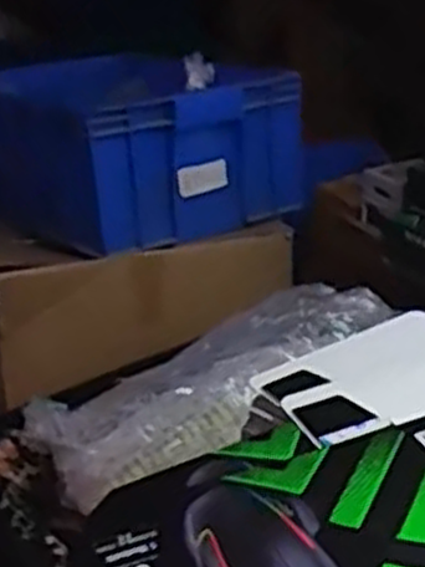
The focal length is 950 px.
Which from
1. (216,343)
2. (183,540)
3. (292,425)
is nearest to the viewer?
(183,540)

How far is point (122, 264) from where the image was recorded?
1.280m

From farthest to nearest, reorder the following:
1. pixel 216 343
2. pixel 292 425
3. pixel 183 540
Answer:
pixel 216 343 → pixel 292 425 → pixel 183 540

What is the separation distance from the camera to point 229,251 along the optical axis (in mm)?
1331

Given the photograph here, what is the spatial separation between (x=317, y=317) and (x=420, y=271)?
0.229m

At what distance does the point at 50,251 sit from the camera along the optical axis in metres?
1.402

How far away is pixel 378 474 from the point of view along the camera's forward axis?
1.769ft

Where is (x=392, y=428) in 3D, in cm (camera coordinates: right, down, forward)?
(11.1, 8.9, 57.9)

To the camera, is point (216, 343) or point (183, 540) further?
point (216, 343)

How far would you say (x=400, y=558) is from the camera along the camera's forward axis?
468 mm

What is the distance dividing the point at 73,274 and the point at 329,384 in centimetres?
67.7

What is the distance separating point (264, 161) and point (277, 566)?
99.3cm

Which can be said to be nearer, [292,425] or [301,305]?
[292,425]

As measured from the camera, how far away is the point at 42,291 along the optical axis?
49.18 inches

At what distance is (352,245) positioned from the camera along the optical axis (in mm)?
1378

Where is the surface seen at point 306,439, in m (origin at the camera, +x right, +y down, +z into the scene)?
(0.058, 0.097, 0.582)

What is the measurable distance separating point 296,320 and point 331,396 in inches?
14.68

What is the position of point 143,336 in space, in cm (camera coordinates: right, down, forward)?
(-9.9, 7.7, 138.3)

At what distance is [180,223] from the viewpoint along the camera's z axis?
140.6cm

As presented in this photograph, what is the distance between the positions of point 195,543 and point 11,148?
1.124 m

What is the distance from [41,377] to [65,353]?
0.162 ft

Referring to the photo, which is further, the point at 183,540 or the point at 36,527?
the point at 36,527

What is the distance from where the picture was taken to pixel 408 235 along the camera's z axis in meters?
1.171
